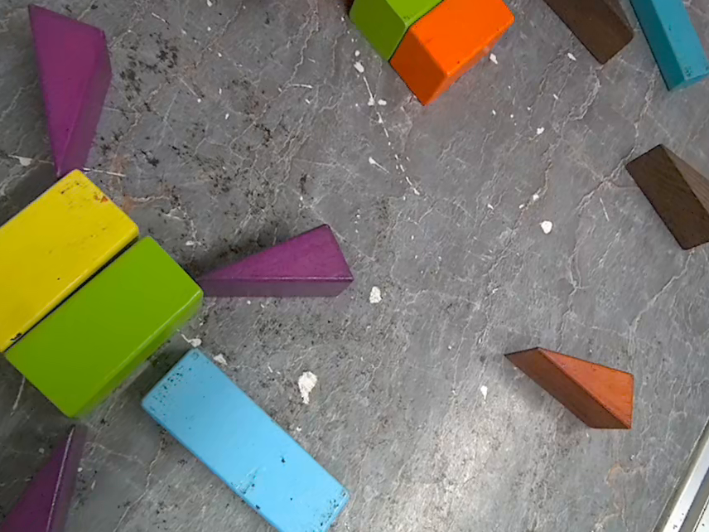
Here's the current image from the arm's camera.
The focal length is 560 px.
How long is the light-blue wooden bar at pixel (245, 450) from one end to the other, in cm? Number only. 9
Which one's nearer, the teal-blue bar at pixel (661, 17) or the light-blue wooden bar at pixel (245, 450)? light-blue wooden bar
